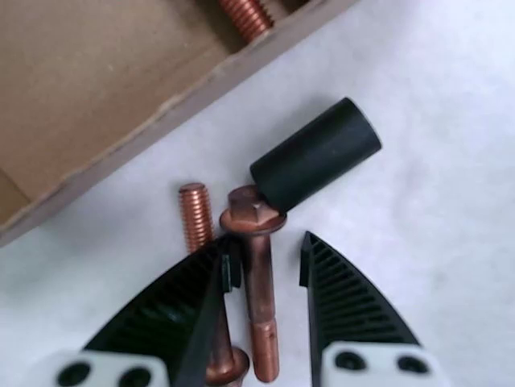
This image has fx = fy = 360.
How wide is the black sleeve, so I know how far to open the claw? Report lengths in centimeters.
1.8cm.
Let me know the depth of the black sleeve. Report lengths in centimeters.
10.3cm.
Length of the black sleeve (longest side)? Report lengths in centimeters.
3.7cm.
